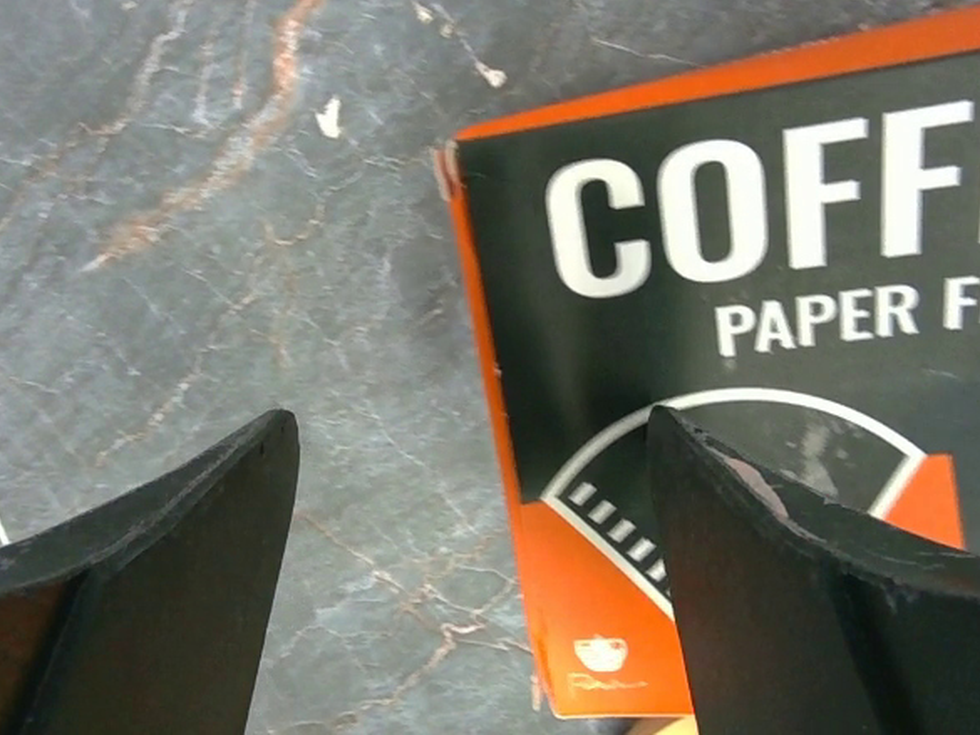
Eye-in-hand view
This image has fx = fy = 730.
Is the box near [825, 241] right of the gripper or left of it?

right

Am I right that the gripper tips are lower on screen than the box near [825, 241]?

yes

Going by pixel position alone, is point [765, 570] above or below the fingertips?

below

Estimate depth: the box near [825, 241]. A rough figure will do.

13cm

